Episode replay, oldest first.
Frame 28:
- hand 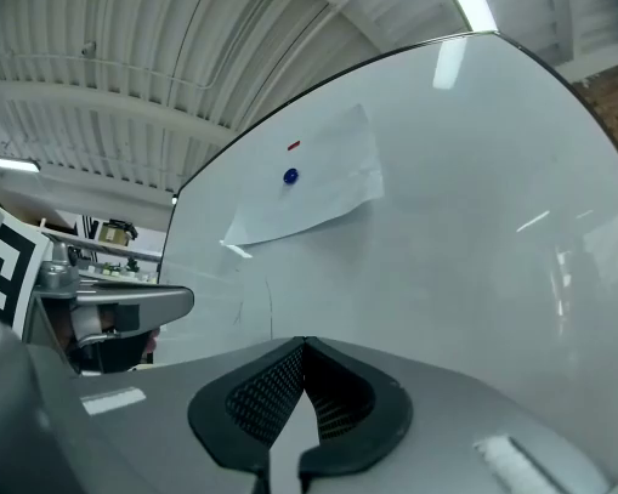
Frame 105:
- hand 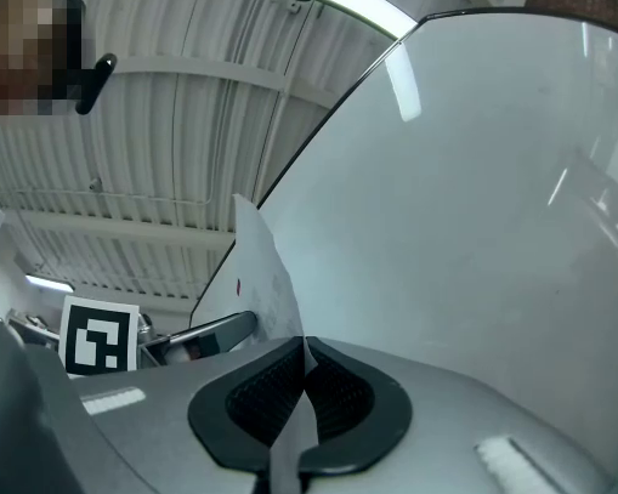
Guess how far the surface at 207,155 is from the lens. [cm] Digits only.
123.8
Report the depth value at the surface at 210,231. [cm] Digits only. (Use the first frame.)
40.5
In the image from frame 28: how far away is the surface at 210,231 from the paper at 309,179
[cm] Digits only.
27.7
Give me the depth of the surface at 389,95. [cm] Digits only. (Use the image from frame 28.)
23.4
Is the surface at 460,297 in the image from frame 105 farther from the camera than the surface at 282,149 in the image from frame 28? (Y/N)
N
